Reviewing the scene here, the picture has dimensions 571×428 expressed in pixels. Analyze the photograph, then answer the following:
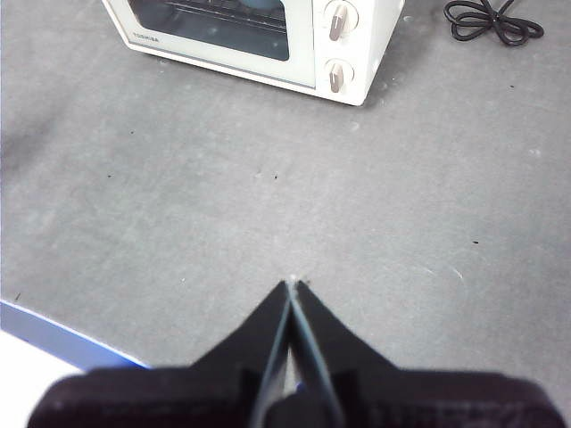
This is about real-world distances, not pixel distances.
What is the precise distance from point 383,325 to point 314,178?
0.641 ft

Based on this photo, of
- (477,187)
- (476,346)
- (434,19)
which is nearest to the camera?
(476,346)

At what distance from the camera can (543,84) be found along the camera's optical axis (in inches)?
21.90

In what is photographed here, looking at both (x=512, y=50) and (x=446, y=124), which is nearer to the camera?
(x=446, y=124)

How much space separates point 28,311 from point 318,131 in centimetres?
41.0

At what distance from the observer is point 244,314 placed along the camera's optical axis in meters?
0.441

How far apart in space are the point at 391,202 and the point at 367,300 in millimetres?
126

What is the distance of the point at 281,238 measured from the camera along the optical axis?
18.78 inches

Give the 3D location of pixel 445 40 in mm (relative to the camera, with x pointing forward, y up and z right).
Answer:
(604, 257, 228)

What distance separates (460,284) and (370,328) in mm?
111

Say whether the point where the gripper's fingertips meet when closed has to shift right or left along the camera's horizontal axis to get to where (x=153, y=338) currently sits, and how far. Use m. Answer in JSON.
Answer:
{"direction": "left", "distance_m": 0.149}

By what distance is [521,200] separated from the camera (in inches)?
18.91

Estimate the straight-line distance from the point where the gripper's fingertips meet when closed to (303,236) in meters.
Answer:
0.343

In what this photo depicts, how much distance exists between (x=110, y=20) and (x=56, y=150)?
0.850ft

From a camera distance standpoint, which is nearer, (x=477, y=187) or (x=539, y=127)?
(x=477, y=187)

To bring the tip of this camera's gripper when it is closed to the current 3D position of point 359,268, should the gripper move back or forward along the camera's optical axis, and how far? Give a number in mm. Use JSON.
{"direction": "forward", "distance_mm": 322}

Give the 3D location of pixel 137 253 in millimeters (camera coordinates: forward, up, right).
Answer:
(478, -49, -184)

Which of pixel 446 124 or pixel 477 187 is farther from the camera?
pixel 446 124

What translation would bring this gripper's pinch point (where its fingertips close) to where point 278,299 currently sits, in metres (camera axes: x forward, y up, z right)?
(-0.022, 0.002, -0.004)

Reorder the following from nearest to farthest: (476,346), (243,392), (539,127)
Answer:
(243,392)
(476,346)
(539,127)

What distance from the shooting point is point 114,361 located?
0.425 m

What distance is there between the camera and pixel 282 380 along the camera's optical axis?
10.8 cm

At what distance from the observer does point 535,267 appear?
0.444m

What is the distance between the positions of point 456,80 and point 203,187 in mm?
380

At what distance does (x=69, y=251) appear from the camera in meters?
0.484

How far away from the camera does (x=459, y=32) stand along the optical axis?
1.993 ft

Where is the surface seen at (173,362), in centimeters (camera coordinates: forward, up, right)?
(42.2, -15.7, -12.5)
